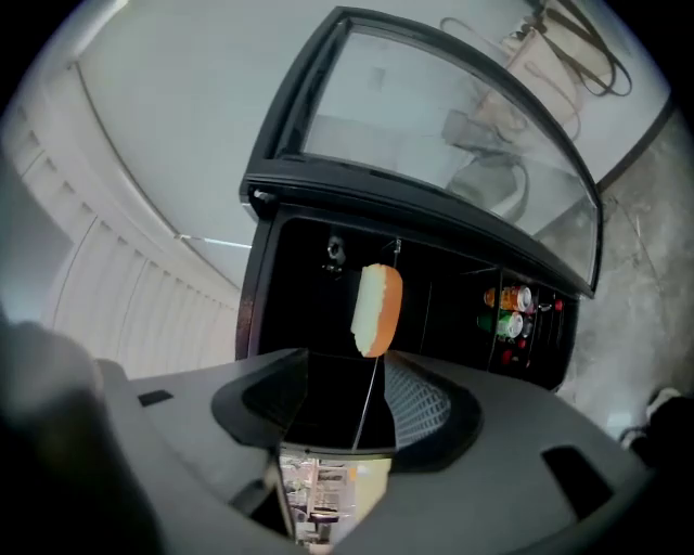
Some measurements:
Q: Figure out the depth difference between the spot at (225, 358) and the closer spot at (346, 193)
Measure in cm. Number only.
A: 265.6
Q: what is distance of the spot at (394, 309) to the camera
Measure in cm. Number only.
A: 14.4
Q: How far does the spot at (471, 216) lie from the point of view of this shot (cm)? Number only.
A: 14.8
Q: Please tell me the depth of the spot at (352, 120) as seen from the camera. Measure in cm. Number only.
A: 15.2
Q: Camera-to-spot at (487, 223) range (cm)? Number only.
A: 14.9
